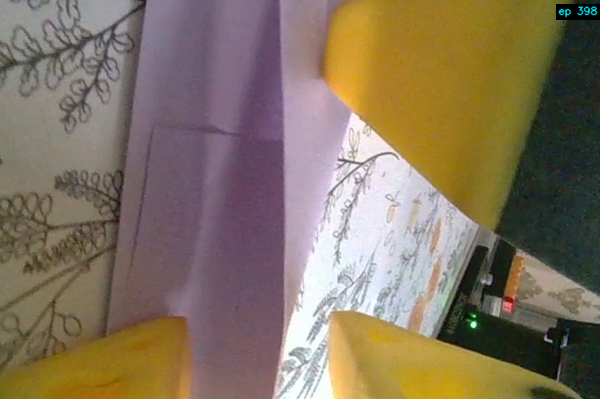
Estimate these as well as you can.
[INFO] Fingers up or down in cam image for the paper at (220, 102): up
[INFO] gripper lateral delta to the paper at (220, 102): left 0.008 m
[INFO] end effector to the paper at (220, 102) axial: 0.022 m
